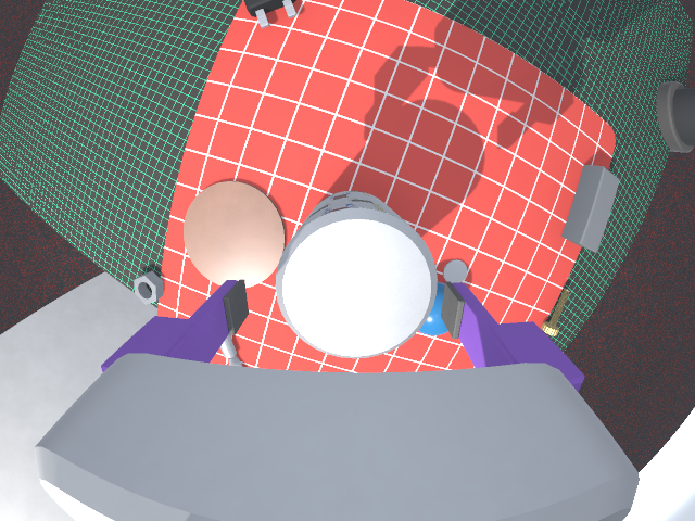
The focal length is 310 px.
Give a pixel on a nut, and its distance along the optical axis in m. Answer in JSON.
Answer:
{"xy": [143, 289], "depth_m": 0.244}

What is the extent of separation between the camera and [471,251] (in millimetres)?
242

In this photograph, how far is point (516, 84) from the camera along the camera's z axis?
0.655 feet

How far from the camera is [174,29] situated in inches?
7.13

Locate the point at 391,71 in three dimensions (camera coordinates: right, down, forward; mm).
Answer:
(33, -143, 200)

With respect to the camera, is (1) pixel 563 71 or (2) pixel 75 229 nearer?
(1) pixel 563 71

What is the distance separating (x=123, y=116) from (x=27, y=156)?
0.174 m

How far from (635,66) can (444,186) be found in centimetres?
29.6

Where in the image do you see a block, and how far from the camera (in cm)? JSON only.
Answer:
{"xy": [591, 206], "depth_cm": 20.2}

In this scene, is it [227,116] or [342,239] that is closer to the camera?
[342,239]

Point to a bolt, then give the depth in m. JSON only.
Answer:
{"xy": [551, 325], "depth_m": 0.254}

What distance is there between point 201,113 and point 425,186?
18.7 centimetres

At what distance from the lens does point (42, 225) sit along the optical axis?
0.912 metres

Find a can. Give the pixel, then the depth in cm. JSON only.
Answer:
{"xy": [355, 278], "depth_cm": 13.1}

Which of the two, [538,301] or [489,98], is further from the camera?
[538,301]

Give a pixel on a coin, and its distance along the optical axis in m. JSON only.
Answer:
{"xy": [455, 271], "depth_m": 0.245}

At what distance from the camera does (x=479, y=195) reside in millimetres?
229

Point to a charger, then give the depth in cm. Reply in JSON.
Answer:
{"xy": [268, 7], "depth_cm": 17.3}

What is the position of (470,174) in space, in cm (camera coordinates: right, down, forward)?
(9.8, -6.9, 22.3)

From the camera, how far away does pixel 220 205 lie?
22.5cm

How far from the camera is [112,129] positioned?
0.205 m

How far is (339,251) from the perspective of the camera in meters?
0.127

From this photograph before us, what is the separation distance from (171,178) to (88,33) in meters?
0.209
